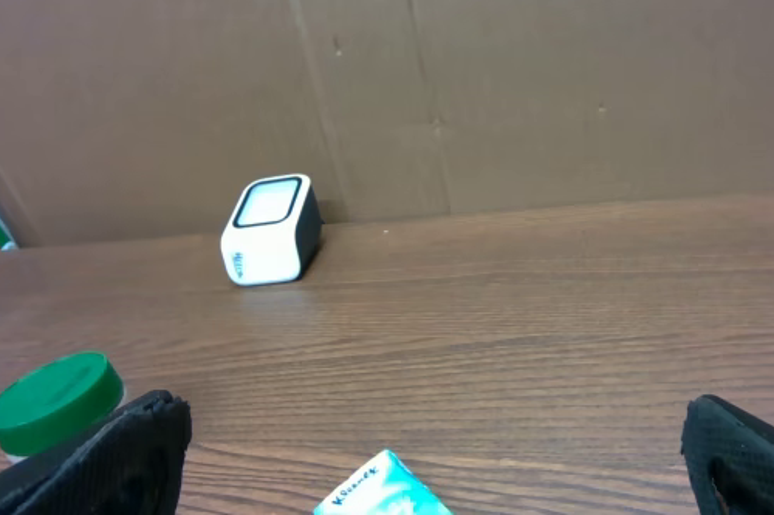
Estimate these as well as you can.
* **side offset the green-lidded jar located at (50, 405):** left: 9 inches
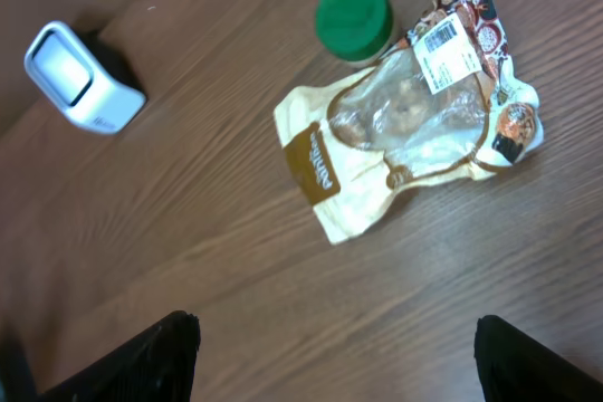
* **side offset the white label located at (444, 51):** right: 3 inches
